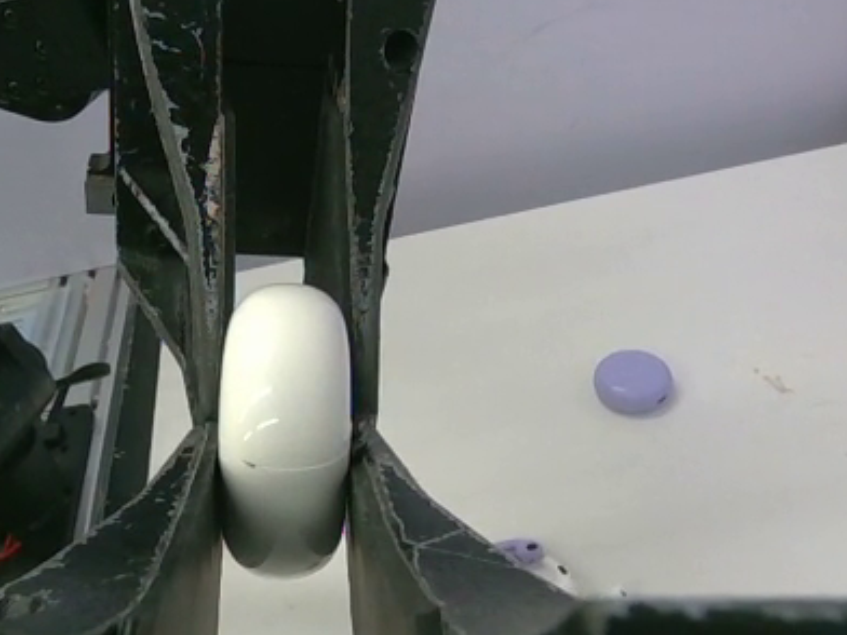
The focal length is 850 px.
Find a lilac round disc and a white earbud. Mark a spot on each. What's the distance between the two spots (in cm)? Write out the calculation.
Lilac round disc: pixel (632, 379), depth ≈ 55.3 cm
White earbud: pixel (286, 357), depth ≈ 12.7 cm
Difference in the image plane ≈ 22.2 cm
Depth difference = 55.3 − 12.7 = 42.6 cm
Straight-line distance = √(difference in the image plane² + depth difference²) = √(22.2² + 42.6²) = 48.0 cm
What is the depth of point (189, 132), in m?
0.159
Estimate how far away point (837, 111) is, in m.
0.773
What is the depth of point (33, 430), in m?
0.552
